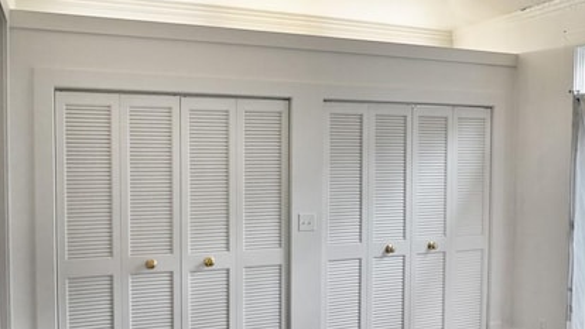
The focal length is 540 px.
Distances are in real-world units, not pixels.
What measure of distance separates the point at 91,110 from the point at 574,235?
3.31 metres

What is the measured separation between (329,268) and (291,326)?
0.47 meters

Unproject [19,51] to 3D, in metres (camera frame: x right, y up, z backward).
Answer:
(-1.53, 0.63, -3.06)

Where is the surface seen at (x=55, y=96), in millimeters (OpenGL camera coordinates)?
(-1362, 390, -3144)

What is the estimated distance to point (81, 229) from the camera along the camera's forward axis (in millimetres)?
3214

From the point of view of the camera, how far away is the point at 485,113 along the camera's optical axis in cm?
415

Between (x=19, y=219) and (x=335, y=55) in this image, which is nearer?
(x=19, y=219)

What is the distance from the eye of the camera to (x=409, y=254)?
13.0ft

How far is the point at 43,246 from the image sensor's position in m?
3.12

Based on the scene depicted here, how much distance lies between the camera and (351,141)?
12.4ft

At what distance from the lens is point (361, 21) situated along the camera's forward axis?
4.57m

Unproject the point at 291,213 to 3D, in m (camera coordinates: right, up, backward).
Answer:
(0.00, -0.33, -3.59)

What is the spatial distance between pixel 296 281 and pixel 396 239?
2.77 ft

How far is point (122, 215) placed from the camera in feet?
10.7

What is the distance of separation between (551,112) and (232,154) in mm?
2361

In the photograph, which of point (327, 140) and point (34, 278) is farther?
point (327, 140)

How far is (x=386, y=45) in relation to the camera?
381cm

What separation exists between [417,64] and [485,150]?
893 mm

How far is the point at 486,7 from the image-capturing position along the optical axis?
4.21 m

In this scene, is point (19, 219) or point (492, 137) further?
point (492, 137)

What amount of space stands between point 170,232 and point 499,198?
2.54 meters
